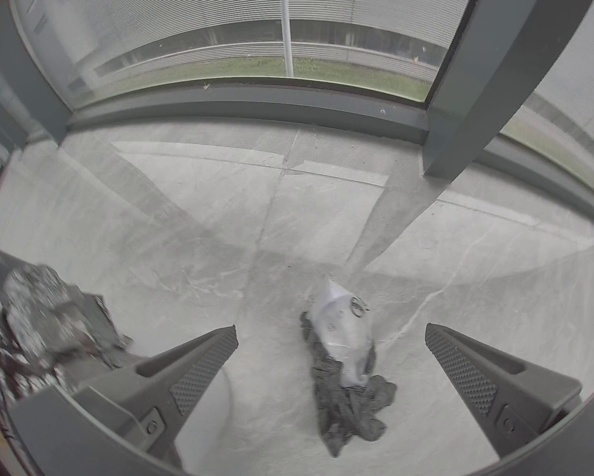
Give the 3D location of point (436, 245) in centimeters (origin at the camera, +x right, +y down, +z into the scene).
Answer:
(30.3, 2.0, 37.5)

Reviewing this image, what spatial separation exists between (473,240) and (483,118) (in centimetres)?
32.3

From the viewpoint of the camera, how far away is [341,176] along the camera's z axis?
0.433 m

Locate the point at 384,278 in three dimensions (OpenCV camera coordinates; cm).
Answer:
(17.6, 8.4, 38.0)

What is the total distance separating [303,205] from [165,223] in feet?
1.140

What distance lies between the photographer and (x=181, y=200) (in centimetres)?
48.0

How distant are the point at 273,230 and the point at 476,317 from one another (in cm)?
49.3

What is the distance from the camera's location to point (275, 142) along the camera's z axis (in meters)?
0.458

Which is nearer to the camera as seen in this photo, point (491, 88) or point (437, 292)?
point (491, 88)

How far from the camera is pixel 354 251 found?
399mm

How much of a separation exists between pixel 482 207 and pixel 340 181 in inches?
14.56

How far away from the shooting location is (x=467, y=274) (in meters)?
0.348

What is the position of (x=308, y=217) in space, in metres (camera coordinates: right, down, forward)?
(0.023, -0.043, 0.429)

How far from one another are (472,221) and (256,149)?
556 mm

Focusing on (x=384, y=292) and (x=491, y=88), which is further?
(x=384, y=292)

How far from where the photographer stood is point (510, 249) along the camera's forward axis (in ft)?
1.102

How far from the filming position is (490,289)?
1.075 ft

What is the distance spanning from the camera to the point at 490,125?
0.493 ft

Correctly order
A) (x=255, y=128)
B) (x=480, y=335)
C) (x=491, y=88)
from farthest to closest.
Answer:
(x=255, y=128), (x=480, y=335), (x=491, y=88)

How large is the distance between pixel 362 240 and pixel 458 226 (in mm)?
237

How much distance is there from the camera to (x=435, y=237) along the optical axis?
1.240 ft

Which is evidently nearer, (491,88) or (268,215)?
(491,88)

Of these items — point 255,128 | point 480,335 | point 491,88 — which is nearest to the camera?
point 491,88
